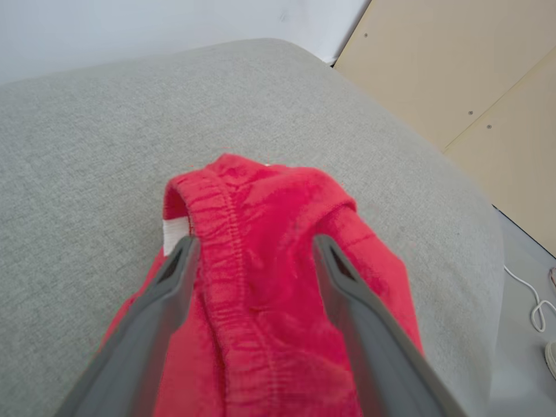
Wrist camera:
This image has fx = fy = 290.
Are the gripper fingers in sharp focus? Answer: No, they're blurry.
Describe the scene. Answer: A crumpled red cloth item lies on a grey surface with a rounded corner, between two dark, blurry gripper fingers. Tan panels stand beyond the surface on the right, and a white cord lies on the floor at the right edge.
how far apart point column 517, row 282 and the tan panel at column 486, row 76
[cm] Digits only. Answer: 67.2
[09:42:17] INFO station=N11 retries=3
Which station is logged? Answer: N11
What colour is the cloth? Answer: Red, with a pinkish tint.
what is distance of the tan panel at column 486, row 76 to the camera
[cm] Digits only. Answer: 98.0
